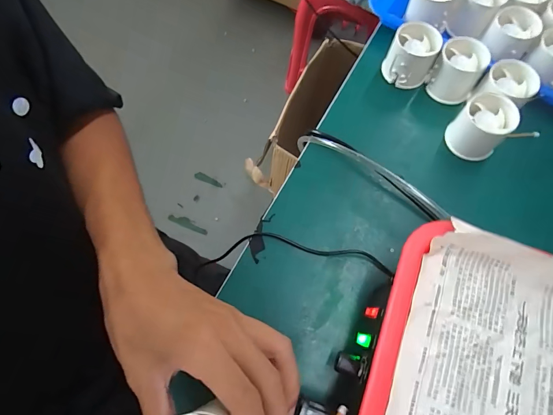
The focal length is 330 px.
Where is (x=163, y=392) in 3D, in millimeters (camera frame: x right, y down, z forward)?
(-67, 112, 206)

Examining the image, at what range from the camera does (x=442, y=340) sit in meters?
0.220

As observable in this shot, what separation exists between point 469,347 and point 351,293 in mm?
115

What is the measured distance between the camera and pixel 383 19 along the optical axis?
1.392ft

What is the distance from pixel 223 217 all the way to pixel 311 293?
32.55 inches

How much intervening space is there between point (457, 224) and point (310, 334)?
0.162 metres

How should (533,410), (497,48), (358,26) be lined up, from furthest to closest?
(358,26) → (497,48) → (533,410)

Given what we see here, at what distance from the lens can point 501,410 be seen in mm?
204

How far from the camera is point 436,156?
0.372 meters

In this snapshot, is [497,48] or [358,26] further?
[358,26]

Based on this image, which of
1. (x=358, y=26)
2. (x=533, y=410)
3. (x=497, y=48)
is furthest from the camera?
(x=358, y=26)

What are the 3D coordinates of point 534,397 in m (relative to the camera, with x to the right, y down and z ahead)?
(0.167, 0.123, 0.205)

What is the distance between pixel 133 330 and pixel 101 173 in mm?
148

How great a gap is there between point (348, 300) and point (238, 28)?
1503mm

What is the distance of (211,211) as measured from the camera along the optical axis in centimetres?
113.0

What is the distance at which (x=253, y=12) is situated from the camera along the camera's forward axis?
4.887 feet

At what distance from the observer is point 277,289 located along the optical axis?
32.3cm

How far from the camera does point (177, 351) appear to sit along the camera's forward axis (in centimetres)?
18.9

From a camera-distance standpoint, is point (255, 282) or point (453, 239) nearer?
point (453, 239)

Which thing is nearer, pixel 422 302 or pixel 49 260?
pixel 422 302

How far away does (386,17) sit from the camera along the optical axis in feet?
1.372

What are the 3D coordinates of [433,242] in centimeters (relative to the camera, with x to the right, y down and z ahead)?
(11.6, 2.6, 23.6)

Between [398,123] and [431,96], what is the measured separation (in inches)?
2.38
